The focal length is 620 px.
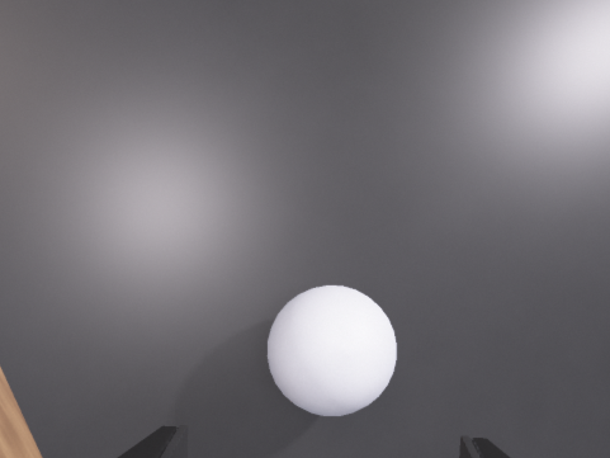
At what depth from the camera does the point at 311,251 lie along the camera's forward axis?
250 mm

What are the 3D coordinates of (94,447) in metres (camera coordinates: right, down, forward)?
(-0.075, 0.078, 0.222)

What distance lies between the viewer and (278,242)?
24.8cm

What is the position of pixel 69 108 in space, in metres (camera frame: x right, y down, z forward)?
(-0.089, -0.045, 0.239)

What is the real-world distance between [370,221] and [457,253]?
0.040 meters

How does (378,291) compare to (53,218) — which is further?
(378,291)

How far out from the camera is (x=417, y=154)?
0.266m

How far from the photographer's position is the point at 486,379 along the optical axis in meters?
0.256

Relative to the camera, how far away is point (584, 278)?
27.3 centimetres

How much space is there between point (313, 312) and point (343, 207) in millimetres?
63

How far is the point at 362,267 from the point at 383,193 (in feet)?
0.107

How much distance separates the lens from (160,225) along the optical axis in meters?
0.239

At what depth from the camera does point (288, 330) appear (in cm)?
20.7

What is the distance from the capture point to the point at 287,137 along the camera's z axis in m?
0.255

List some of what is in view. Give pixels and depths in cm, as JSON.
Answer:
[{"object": "ball", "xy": [331, 350], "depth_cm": 19.9}]

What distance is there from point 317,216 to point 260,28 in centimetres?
8.1
